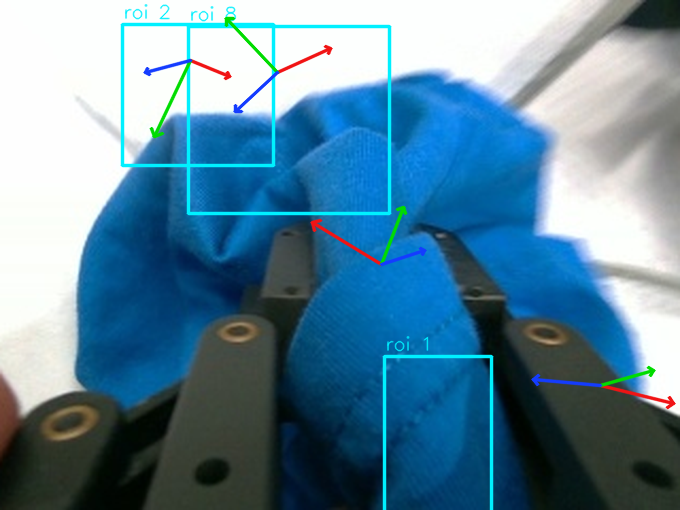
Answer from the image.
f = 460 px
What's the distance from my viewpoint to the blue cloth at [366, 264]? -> 0.071m.
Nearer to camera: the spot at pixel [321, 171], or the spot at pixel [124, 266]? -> The spot at pixel [321, 171].
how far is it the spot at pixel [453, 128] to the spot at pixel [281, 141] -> 0.043m.
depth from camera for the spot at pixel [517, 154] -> 0.118m.
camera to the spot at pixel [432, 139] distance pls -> 0.107m.
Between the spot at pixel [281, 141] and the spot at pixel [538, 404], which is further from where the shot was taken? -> The spot at pixel [281, 141].
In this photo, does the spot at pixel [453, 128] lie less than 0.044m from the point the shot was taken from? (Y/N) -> N.
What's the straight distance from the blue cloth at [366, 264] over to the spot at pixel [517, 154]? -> 0.068m.
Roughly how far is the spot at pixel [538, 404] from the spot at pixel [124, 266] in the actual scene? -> 0.103m.
